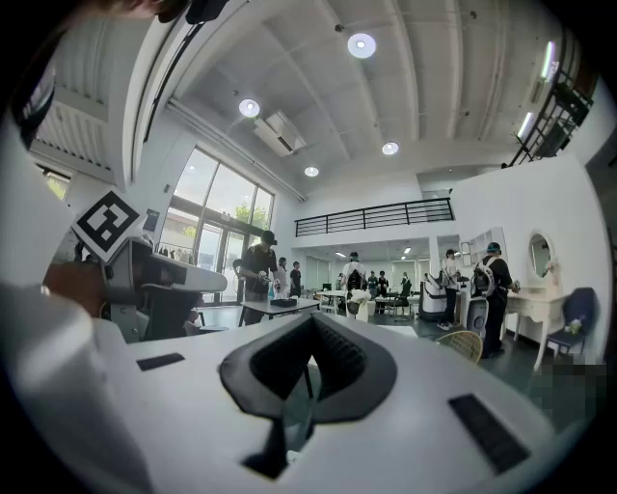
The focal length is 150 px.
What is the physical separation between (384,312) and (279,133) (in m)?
6.390

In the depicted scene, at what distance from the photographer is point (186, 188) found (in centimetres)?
313.4

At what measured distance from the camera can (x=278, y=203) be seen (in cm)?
591.2

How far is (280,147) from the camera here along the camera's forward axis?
4334mm

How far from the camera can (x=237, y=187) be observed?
4.586m

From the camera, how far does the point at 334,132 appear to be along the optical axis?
169.34 inches

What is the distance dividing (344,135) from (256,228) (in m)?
4.693

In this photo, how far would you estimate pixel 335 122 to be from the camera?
13.182 feet

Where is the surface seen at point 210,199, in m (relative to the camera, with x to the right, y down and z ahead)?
(-3.038, -1.372, 3.778)

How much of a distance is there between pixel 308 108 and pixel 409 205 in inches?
177.91

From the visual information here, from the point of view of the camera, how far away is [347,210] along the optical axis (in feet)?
18.059

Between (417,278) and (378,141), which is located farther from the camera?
(417,278)

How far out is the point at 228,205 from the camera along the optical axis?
4.310 meters

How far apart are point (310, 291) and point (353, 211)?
162.82 inches

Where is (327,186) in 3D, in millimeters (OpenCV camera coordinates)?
(706, -2612, 6275)

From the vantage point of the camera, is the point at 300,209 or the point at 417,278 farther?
the point at 300,209

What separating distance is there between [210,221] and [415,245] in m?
6.638

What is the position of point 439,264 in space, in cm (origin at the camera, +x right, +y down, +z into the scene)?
(363.2, 57.2, 335.9)

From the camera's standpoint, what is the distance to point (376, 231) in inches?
181.63

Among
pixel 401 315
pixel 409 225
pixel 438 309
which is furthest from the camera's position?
pixel 409 225

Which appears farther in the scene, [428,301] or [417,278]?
[417,278]

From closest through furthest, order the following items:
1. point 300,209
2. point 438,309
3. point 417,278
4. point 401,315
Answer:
point 438,309 → point 401,315 → point 417,278 → point 300,209

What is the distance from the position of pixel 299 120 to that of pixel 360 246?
4903 mm
